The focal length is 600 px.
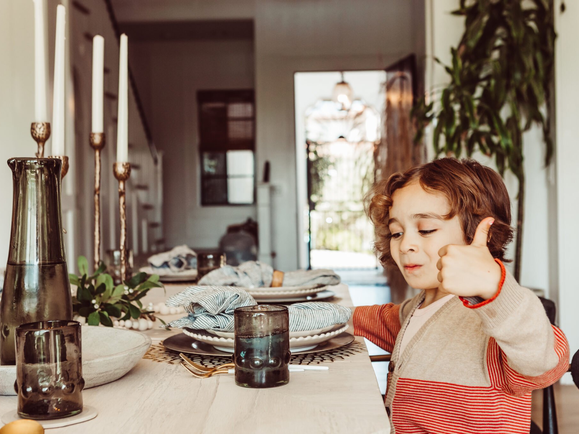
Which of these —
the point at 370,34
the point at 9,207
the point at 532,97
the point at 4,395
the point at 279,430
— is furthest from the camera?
the point at 370,34

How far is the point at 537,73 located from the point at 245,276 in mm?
2023

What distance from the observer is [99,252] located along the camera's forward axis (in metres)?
1.35

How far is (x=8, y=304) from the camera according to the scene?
0.74 metres

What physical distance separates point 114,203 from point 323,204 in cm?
324

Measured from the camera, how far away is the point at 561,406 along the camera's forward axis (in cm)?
253

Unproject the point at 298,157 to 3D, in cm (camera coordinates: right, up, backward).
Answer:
(13, 81, -817)

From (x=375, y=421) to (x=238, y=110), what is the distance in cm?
754

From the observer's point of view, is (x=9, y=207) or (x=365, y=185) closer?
(x=9, y=207)

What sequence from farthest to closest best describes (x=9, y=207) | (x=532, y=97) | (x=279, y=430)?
(x=9, y=207)
(x=532, y=97)
(x=279, y=430)

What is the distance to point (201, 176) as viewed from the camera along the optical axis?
8.00 metres

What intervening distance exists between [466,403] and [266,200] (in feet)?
17.7

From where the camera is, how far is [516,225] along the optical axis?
292 centimetres

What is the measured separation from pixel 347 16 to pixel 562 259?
172 inches

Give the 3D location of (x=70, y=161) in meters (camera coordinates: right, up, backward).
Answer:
(-1.37, 0.35, -3.76)

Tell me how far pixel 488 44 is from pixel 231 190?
544cm

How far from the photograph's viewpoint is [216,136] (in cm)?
796

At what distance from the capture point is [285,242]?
6606 mm

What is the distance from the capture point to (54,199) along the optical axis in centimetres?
74

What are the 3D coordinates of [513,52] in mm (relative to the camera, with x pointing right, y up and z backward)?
(1062, 780, -2818)

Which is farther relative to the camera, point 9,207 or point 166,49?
point 166,49

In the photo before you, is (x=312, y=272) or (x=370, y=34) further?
(x=370, y=34)

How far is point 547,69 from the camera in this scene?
2.85m
